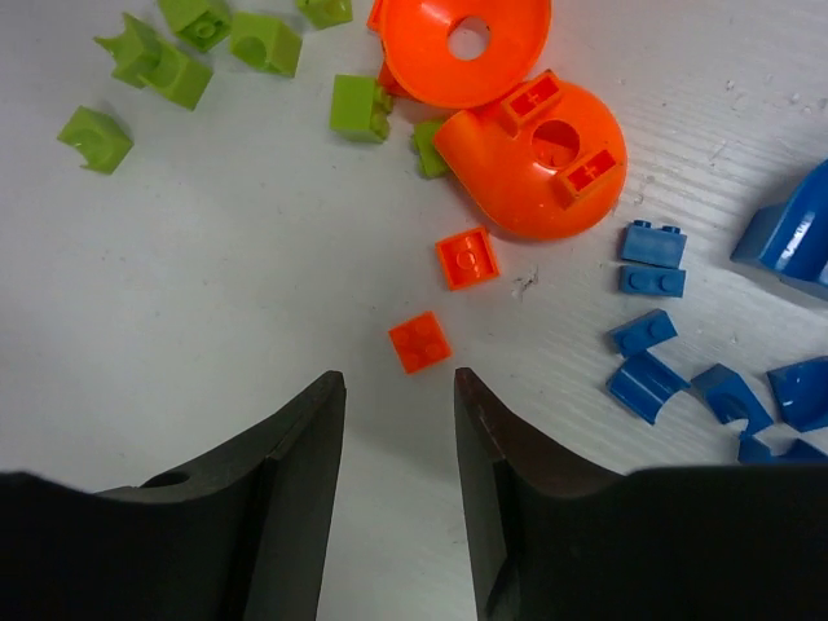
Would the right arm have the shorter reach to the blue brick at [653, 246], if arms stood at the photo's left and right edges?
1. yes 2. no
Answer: 1. yes
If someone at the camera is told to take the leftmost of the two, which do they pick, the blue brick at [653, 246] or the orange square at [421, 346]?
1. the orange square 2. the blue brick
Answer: 1. the orange square
